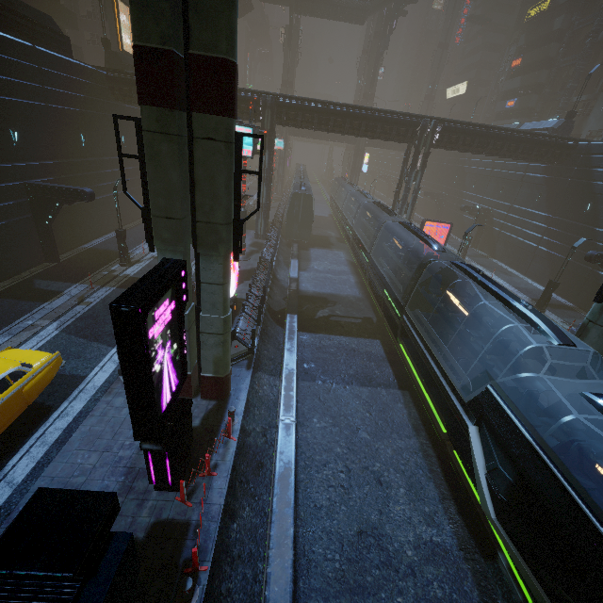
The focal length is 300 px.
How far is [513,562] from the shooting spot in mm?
7734

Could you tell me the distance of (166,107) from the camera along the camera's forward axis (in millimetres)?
6953

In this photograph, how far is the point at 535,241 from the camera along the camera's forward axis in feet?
95.6

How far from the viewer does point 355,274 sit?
27.8 m

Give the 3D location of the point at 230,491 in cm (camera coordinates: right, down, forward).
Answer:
(-204, 544, 863)

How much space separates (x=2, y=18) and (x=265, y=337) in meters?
21.6

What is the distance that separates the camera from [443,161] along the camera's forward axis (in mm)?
49438

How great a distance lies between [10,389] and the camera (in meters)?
8.55

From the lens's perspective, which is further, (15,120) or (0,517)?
(15,120)

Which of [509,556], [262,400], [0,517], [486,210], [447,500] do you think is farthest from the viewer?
[486,210]

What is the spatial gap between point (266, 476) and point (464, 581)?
241 inches

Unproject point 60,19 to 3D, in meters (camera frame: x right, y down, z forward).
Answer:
(-25.28, -29.63, 31.66)

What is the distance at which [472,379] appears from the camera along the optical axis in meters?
11.8

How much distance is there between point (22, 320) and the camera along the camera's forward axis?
1398 cm

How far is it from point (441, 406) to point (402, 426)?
226 cm

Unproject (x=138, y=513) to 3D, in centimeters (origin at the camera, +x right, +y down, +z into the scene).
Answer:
(-414, 538, 767)

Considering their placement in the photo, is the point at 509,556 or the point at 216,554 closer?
the point at 216,554

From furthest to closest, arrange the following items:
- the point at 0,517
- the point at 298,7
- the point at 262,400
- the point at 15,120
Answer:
the point at 298,7
the point at 15,120
the point at 262,400
the point at 0,517

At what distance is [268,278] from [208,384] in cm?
1031

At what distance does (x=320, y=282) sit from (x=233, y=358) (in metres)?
13.5

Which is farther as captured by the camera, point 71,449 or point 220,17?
point 71,449

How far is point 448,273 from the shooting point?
14.5 meters

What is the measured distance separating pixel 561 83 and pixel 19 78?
62.3 m
